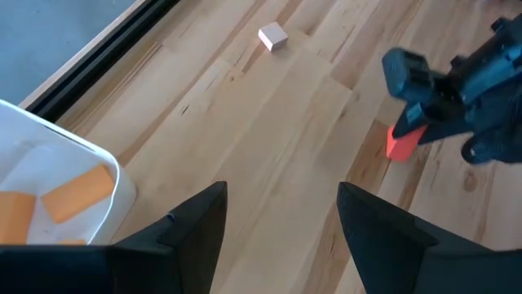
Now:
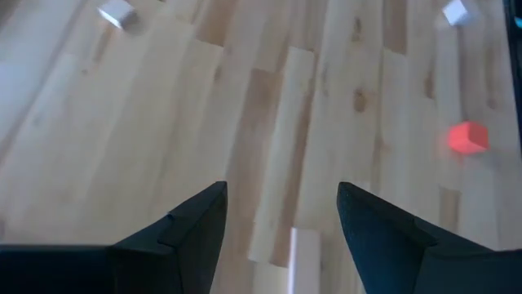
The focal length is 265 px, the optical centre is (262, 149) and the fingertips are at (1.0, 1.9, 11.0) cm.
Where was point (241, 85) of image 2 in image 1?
[361, 131]
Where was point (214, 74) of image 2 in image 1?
[340, 113]
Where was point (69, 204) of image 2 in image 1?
[191, 192]
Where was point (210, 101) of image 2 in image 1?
[330, 137]
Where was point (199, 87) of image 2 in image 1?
[324, 121]
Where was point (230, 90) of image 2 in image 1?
[350, 132]
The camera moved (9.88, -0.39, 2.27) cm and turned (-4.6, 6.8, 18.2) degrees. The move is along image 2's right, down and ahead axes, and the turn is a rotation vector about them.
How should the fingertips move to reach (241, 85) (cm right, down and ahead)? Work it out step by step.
Match in image 1: (361, 131)
Lens distortion: small
Corrected for the turn = (361, 131) rotated by (4.6, -6.8, -18.2) degrees = (315, 86)
Shift in x = 315 - 241 = 74 px
Pixels from centre = 315 - 262 = 53 px
Depth = (focal length * move right - pixels from centre * move ahead) / shift = (265 * 9.88 - 53 * 2.27) / 74 = (2618.2 - 120.31) / 74 = 2497.89 / 74 = 33.8 cm
Right of the camera = (x - centre x) * depth / focal length = (241 - 262) * 33.8 / 265 = -2.7 cm
Down from the camera = (y - centre y) * depth / focal length = (85 - 149) * 33.8 / 265 = -8.2 cm
Offset = (right, down, depth) - fingertips = (-2.7, -8.2, 33.8) - (1.0, 1.9, 11.0) = (-3.7, -10.1, 22.8) cm
Would the fingertips close on that exact spot? no
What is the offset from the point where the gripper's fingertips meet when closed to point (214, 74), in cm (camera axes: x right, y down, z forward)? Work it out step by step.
Match in image 1: (340, 113)
Lens distortion: small
Corrected for the turn = (340, 113) rotated by (4.6, -6.8, -18.2) degrees = (290, 75)
Shift in x = 290 - 214 = 76 px
Pixels from centre = 290 - 262 = 28 px
Depth = (focal length * move right - pixels from centre * move ahead) / shift = (265 * 9.88 - 28 * 2.27) / 76 = (2618.2 - 63.56) / 76 = 2554.64 / 76 = 33.6 cm
Right of the camera = (x - centre x) * depth / focal length = (214 - 262) * 33.6 / 265 = -6.1 cm
Down from the camera = (y - centre y) * depth / focal length = (74 - 149) * 33.6 / 265 = -9.5 cm
Offset = (right, down, depth) - fingertips = (-6.1, -9.5, 33.6) - (1.0, 1.9, 11.0) = (-7.1, -11.4, 22.6) cm
Would the fingertips close on that exact spot? no
